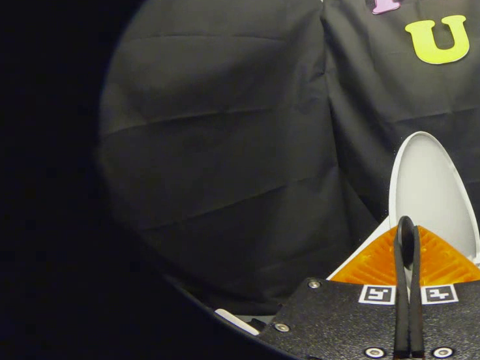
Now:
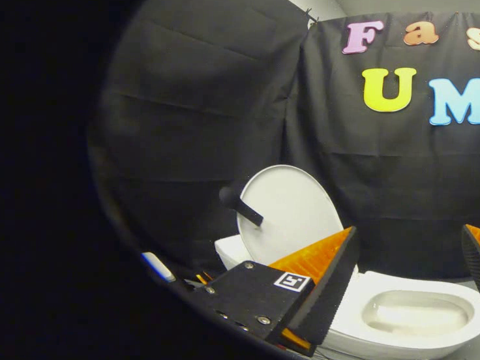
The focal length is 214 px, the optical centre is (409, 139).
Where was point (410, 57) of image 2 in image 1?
[452, 6]
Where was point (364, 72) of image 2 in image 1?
[408, 27]
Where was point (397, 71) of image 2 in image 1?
[444, 20]
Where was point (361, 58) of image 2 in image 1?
[398, 14]
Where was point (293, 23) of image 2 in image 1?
out of view
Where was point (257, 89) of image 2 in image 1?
[286, 71]
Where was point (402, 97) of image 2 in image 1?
[459, 45]
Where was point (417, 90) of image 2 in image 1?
[473, 36]
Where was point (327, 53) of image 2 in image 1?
[356, 18]
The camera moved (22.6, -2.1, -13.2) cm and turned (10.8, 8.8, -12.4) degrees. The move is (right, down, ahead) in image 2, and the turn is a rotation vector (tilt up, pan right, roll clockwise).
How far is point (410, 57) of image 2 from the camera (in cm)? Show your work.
Same point in image 1: (452, 6)
Lens distortion: too large to triangulate
Depth ≈ 122.9 cm
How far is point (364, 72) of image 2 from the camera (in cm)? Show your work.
Same point in image 1: (408, 27)
Lens distortion: too large to triangulate
Depth ≈ 121.4 cm
